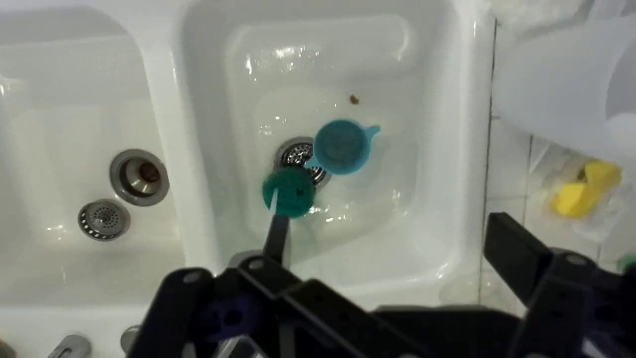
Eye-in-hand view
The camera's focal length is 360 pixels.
The range from the camera to the point at (62,231) is 72 centimeters.
The photo places the point at (453,25) at a depth of 48 centimeters.
The real-world distance between the point at (453,25) and the point at (547,151) is approximately 28 centimeters.
The range from the camera to the point at (312,77) is 64 centimeters.
